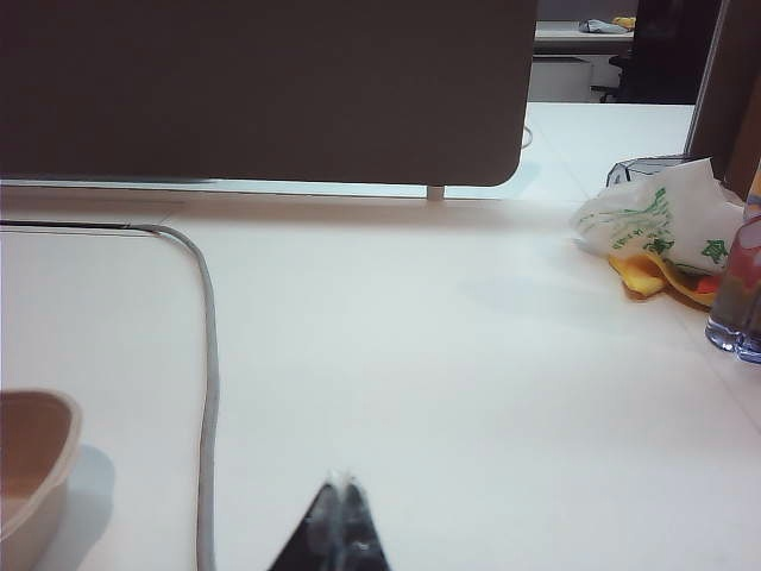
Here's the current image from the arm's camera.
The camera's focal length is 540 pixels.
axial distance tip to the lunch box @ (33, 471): 5.1 in
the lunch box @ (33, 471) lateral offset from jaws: 7.2 in left
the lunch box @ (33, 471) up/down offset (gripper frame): 6.2 in down
